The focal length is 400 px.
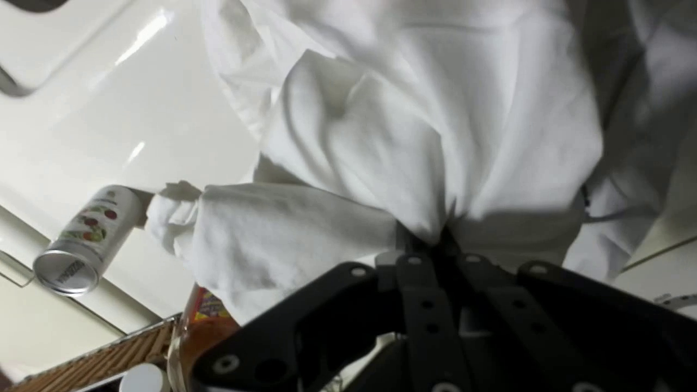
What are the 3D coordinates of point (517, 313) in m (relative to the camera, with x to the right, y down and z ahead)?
(0.040, 0.028, 0.095)

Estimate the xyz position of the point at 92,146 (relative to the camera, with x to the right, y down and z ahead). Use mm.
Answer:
(-210, -43, 326)

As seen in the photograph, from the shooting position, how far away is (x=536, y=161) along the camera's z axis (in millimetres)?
139

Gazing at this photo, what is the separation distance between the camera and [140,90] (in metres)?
0.307

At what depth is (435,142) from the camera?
0.140 m

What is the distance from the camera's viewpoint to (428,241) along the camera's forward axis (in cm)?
14.2

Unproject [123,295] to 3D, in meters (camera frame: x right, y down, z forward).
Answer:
(-0.232, 0.100, 0.409)

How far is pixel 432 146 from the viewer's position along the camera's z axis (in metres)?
0.139

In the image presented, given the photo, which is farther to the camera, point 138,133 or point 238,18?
point 138,133

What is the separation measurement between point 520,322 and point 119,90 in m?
0.324

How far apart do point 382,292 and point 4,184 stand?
0.374 metres

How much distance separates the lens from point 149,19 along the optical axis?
0.939 ft

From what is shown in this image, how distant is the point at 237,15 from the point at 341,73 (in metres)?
0.083

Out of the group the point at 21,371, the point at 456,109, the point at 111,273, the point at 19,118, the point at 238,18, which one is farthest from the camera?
the point at 21,371

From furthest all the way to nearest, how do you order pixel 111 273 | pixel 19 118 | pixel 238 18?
pixel 111 273 → pixel 19 118 → pixel 238 18

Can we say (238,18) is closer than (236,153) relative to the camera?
Yes

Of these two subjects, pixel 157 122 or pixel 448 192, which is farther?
pixel 157 122

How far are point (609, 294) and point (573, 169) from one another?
47 mm

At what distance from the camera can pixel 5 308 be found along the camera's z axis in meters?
0.388

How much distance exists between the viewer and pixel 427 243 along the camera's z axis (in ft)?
0.471

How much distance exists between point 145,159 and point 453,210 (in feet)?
0.934

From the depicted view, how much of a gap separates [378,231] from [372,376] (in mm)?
68

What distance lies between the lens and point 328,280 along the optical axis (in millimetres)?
117
